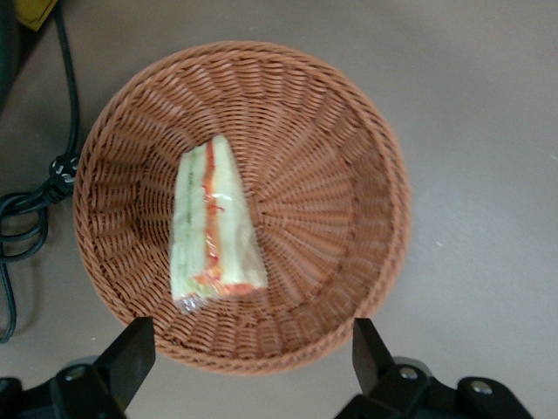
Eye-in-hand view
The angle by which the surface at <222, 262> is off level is 37 degrees.
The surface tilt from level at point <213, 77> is 61 degrees.
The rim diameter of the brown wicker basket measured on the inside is 27 cm.
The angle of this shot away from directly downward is 7 degrees.
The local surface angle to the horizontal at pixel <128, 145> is 60 degrees.
